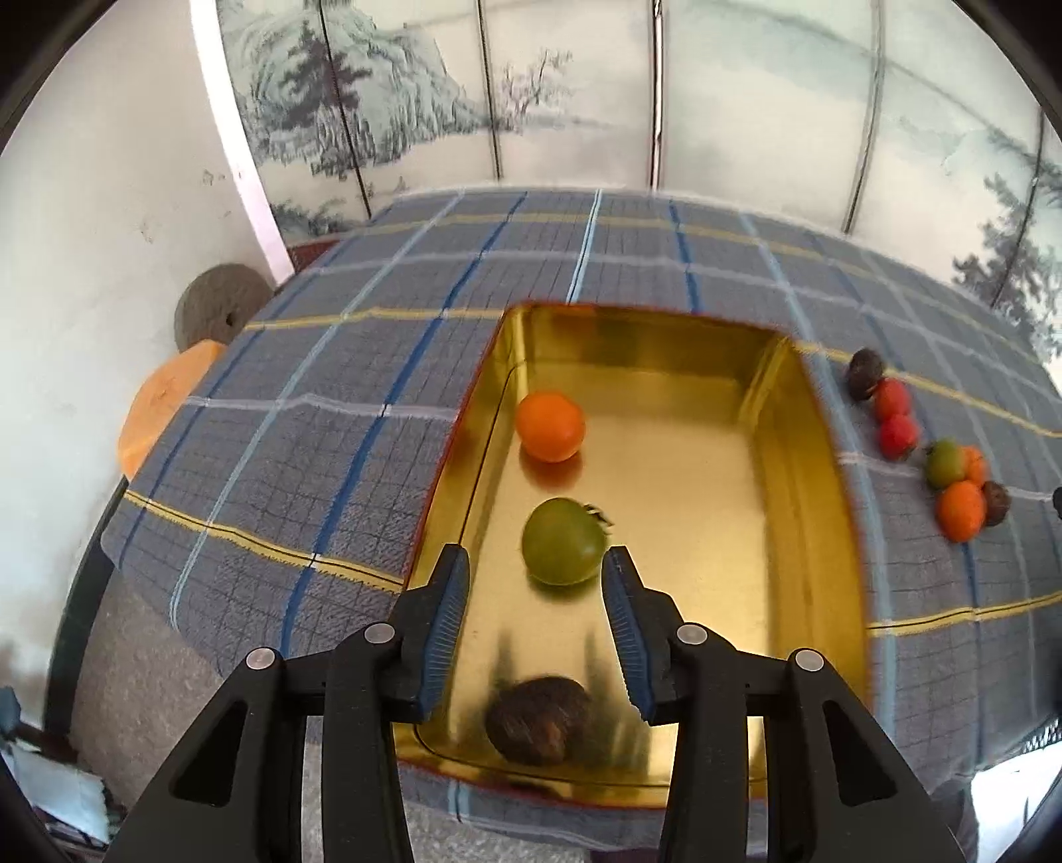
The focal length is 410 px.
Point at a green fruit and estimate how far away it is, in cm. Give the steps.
Position in the image: (562, 544)
Endpoints: (546, 583), (579, 503)
Size in pixels = √((579 − 546)² + (583 − 503)²) = 87 px
Real size ≈ 3.6 cm
Distance from the camera = focal length × real size / size in pixels = 410 × 3.6 / 87 = 17.0 cm
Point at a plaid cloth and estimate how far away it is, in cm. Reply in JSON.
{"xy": [267, 522], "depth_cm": 20.6}
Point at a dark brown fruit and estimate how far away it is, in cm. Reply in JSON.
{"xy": [536, 720], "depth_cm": 12.0}
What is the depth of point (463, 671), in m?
0.157
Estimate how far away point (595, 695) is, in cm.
14.8
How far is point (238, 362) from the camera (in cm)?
31.4
